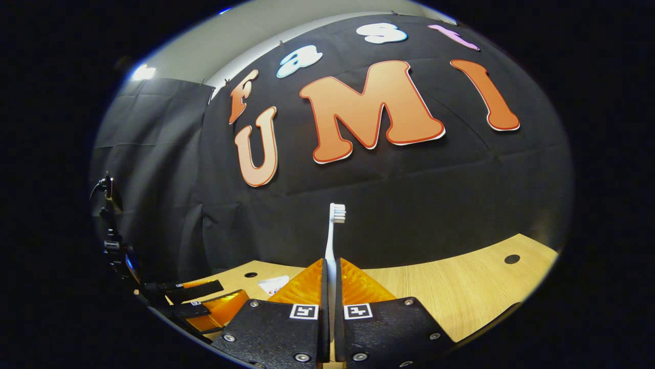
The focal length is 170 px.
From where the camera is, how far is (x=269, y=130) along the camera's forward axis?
1.744ft

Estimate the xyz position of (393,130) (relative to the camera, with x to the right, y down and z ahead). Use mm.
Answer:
(154, -159, 349)

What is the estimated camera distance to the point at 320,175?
46.8 cm

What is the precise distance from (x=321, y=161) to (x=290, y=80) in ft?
1.276

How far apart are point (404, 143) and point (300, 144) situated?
0.298 m

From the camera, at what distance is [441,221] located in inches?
13.27

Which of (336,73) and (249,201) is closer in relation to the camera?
(336,73)

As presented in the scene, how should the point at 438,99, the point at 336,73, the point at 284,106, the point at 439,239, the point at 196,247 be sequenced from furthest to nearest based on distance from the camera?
the point at 196,247 > the point at 284,106 > the point at 336,73 > the point at 439,239 > the point at 438,99

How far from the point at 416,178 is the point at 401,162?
5.6cm

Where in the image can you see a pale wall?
[204,46]

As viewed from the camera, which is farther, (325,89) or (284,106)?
(284,106)

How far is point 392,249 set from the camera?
16.02 inches

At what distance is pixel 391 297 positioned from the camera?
7.2 cm

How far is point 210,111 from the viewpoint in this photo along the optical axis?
0.708 meters

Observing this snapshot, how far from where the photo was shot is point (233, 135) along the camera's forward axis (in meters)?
0.648

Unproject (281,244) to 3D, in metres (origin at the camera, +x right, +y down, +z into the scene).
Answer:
(-0.186, 0.242, 0.587)

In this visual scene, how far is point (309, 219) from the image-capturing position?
0.510m

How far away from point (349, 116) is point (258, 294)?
614 millimetres
